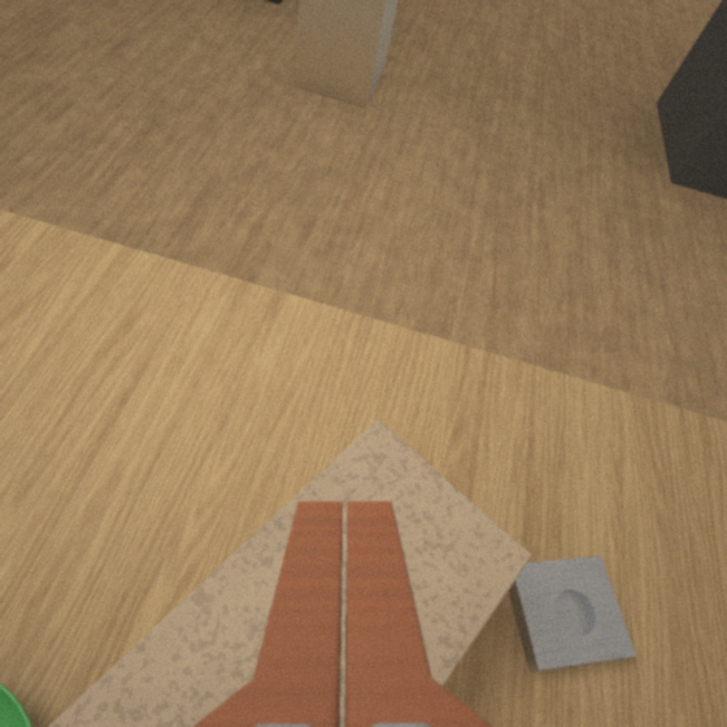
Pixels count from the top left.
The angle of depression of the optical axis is 54°.
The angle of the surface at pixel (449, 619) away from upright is 90°.
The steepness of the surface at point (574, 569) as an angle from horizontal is 0°.
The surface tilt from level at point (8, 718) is 41°.
